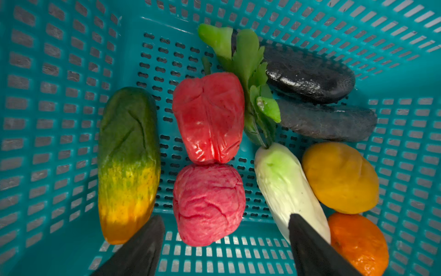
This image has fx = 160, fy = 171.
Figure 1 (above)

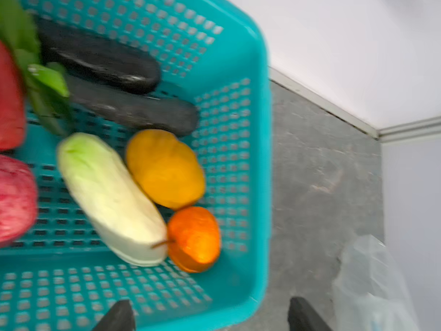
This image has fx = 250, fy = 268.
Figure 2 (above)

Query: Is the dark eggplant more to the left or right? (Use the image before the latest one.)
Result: right
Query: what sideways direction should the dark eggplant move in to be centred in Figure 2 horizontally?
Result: right
